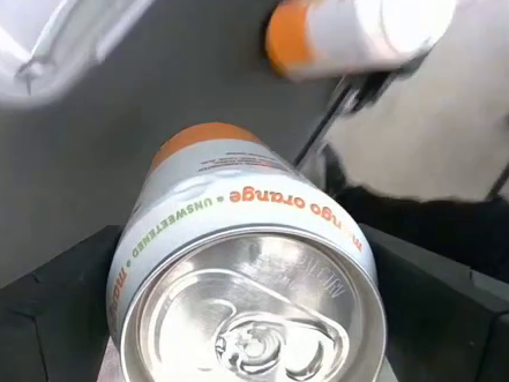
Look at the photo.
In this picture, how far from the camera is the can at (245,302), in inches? Around 3.1 inches.
